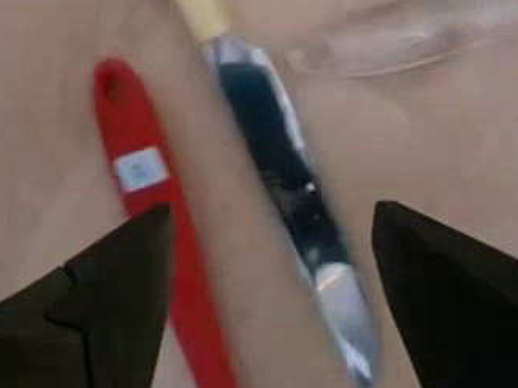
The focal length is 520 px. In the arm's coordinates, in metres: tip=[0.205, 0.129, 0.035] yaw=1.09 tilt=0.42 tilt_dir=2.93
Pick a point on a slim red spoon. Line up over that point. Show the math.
Slim red spoon: pixel (195, 296)
Where the gripper would land: (276, 205)
Offset right in the image ≈ -0.021 m
Offset up in the image ≈ -0.026 m
Image right, in the arm's axes = (cos(yaw), sin(yaw)) = (cos(1.09), sin(1.09)) = (0.462, 0.887)
Image up, in the arm's axes = (-sin(yaw), cos(yaw)) = (-0.887, 0.462)
Move = offset right × image right + offset up × image up = -0.021 × (0.462, 0.887) + (-0.026) × (-0.887, 0.462) = (0.013, -0.031) m
New position = tip + move = (0.205, 0.129) + (0.013, -0.031) = (0.218, 0.098) m
Distance to move = √(0.013² + (-0.031)²) = 0.034 m
Already lined up (within 0.02 m)? 0.034 ≥ 0.02, so no
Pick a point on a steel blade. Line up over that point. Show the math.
Steel blade: pixel (259, 148)
Where the gripper would land: (276, 205)
Offset right in the image ≈ -0.004 m
Offset up in the image ≈ 0.017 m
Image right, in the arm's axes = (cos(yaw), sin(yaw)) = (cos(1.09), sin(1.09)) = (0.462, 0.887)
Image up, in the arm's axes = (-sin(yaw), cos(yaw)) = (-0.887, 0.462)
Move = offset right × image right + offset up × image up = -0.004 × (0.462, 0.887) + 0.017 × (-0.887, 0.462) = (-0.017, 0.004) m
New position = tip + move = (0.205, 0.129) + (-0.017, 0.004) = (0.188, 0.133) m
Distance to move = √((-0.017)² + 0.004²) = 0.017 m
Already lined up (within 0.02 m)? 0.017 < 0.02, so yes
